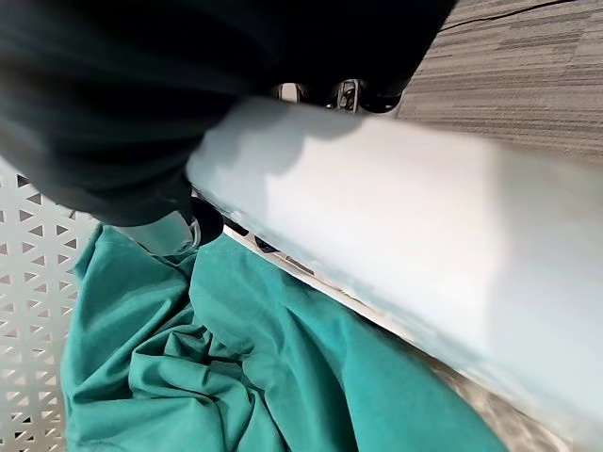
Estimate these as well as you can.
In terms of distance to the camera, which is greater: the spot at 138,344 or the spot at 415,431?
spot at 138,344
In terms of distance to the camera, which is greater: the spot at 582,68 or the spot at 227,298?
spot at 582,68
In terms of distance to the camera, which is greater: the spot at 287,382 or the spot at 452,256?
spot at 287,382
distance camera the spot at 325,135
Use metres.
0.060
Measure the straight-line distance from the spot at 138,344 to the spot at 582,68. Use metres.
0.929
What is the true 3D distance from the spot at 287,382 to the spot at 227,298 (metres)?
0.051
